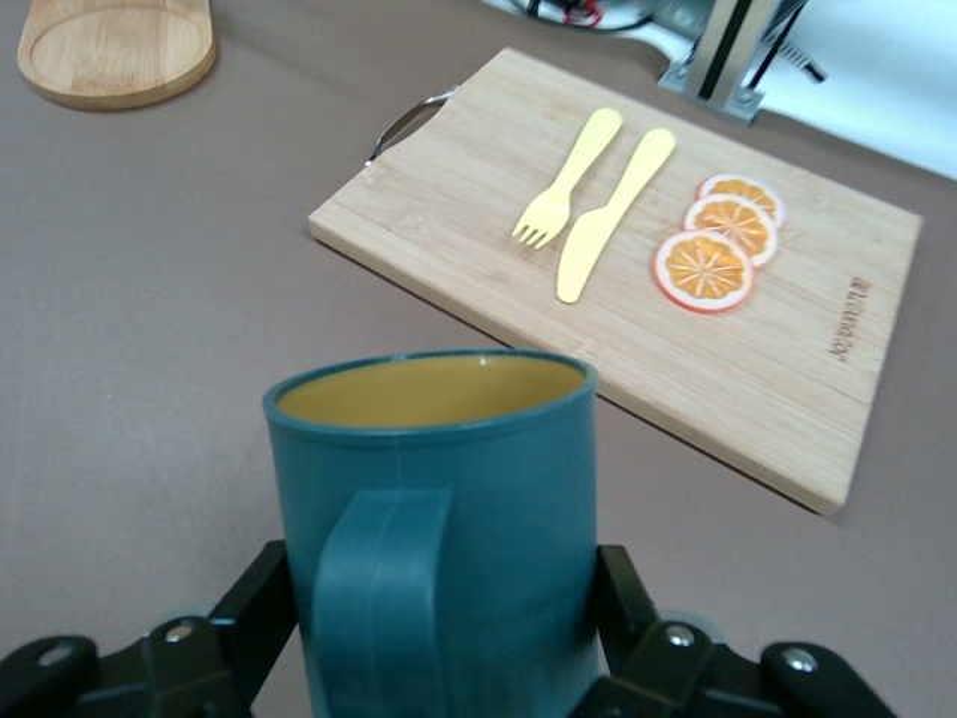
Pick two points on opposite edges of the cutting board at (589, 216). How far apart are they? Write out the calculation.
Physical size ~ 32.1 cm
Edges: (422, 127), (880, 371)
Size in the image = sqrt((880 - 422)**2 + (371 - 127)**2) = 519 px
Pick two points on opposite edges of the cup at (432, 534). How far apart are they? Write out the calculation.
Physical size ~ 7.2 cm
Edges: (287, 535), (596, 533)
Size in the image = sqrt((596 - 287)**2 + (535 - 533)**2) = 309 px
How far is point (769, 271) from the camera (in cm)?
35.1
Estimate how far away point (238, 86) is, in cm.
44.1
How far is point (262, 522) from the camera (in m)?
0.266
